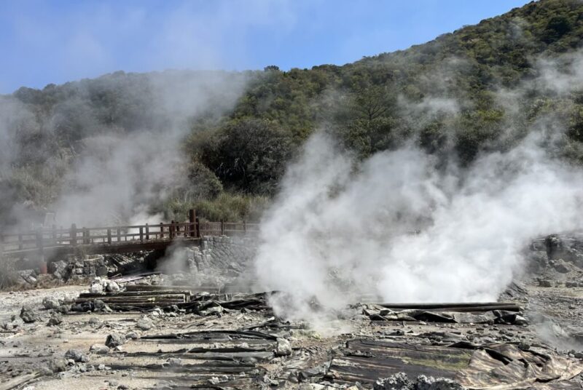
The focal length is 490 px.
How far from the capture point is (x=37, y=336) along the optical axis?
9914mm

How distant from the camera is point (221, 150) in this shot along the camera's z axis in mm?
33375

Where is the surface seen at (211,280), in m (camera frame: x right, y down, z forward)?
(-2.71, 2.90, 16.77)

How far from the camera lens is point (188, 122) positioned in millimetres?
24234

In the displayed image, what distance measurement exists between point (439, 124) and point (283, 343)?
21896 mm

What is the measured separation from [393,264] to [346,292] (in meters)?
1.62

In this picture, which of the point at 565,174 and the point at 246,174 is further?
the point at 246,174

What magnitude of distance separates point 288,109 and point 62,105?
18.3 m

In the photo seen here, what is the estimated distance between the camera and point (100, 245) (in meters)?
18.5

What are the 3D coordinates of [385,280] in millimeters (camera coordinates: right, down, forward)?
(2378, 2174, 12555)

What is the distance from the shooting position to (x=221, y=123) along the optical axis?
2888 centimetres

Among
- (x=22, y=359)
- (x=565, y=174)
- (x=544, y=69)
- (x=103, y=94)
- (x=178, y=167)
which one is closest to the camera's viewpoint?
(x=22, y=359)

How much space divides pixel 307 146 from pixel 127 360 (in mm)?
18241

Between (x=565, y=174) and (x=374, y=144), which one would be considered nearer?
(x=565, y=174)

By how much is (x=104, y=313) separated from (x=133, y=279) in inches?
212

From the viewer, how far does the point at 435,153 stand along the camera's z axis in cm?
2361

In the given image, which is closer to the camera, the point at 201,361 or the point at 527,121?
the point at 201,361

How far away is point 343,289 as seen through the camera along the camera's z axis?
12828mm

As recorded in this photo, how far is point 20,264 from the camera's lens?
55.1 ft

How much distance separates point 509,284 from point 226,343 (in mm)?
7962

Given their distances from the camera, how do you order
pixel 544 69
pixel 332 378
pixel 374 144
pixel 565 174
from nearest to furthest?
pixel 332 378 < pixel 565 174 < pixel 374 144 < pixel 544 69

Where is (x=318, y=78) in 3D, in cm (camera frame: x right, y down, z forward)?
(261, -1139, 4847)

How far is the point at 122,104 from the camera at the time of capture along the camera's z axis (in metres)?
20.2
